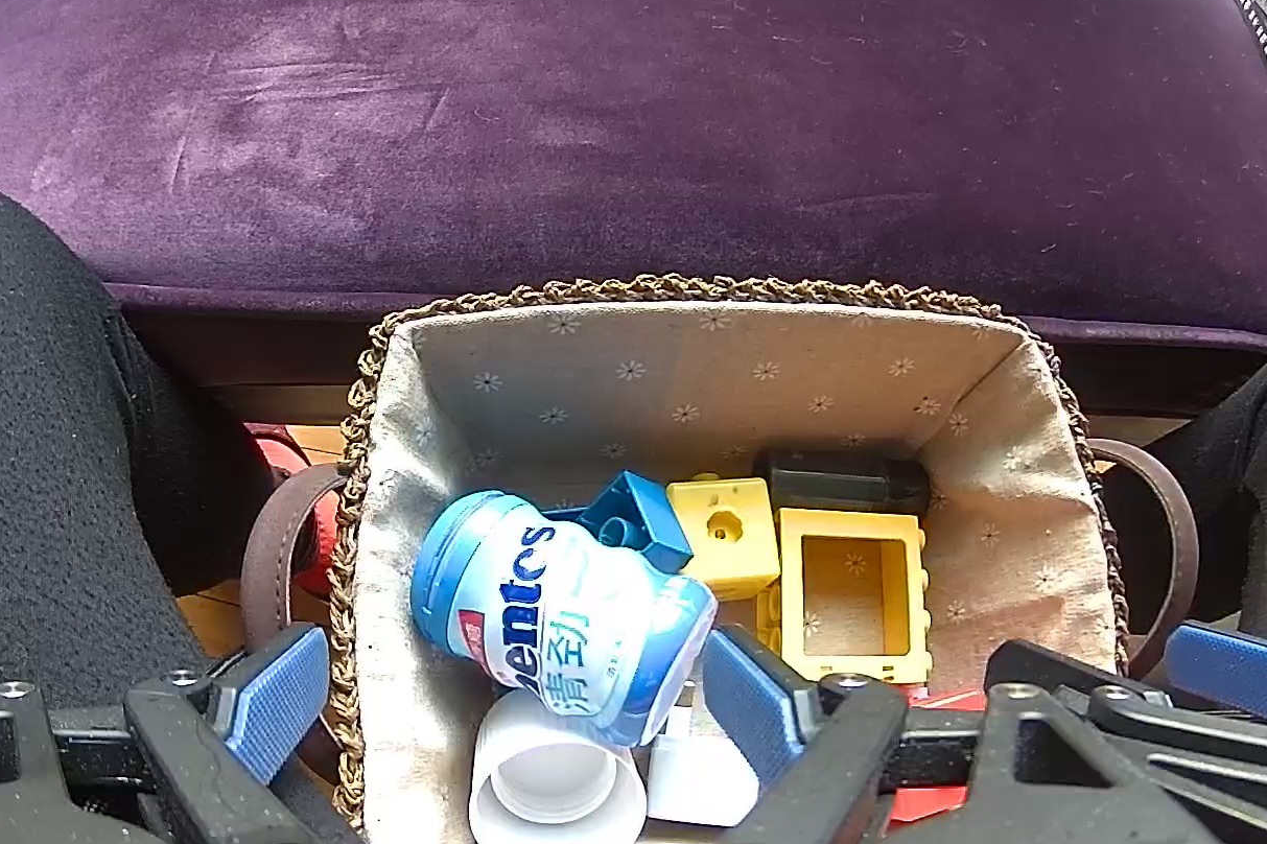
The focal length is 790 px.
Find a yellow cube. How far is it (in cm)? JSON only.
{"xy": [726, 517], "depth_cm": 26.0}
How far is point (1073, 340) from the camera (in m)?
0.246
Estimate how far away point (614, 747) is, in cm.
20.7
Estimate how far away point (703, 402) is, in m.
0.262
